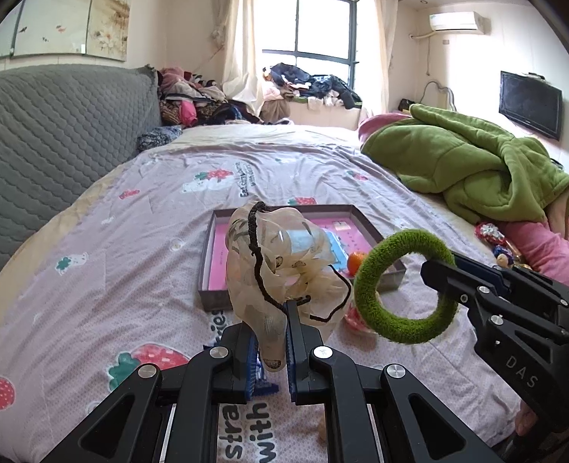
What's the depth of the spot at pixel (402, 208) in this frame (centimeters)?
roughly 57.3 cm

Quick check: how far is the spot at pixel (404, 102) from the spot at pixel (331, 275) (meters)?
roughly 3.494 m

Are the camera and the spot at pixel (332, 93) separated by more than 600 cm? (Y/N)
N

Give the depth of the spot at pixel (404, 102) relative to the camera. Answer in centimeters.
roughly 261.9 cm

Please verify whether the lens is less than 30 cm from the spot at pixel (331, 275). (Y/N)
Y

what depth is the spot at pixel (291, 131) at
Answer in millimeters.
roughly 1406 mm

